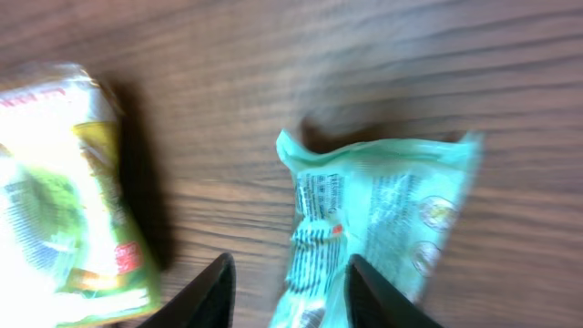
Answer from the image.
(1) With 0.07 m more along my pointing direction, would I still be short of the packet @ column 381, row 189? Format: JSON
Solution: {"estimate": false}
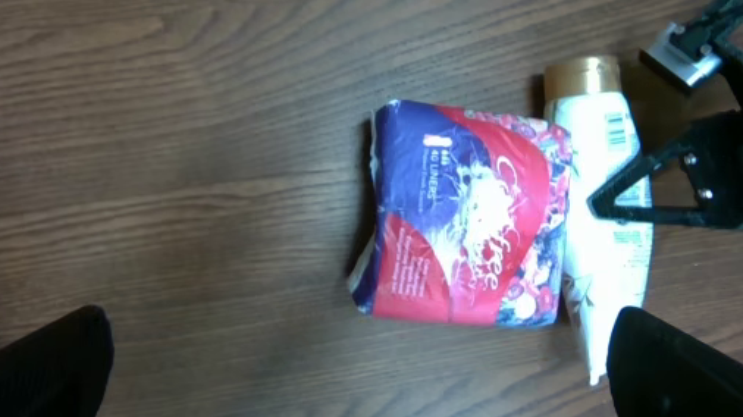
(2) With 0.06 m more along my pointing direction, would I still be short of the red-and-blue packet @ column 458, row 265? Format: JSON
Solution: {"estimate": true}
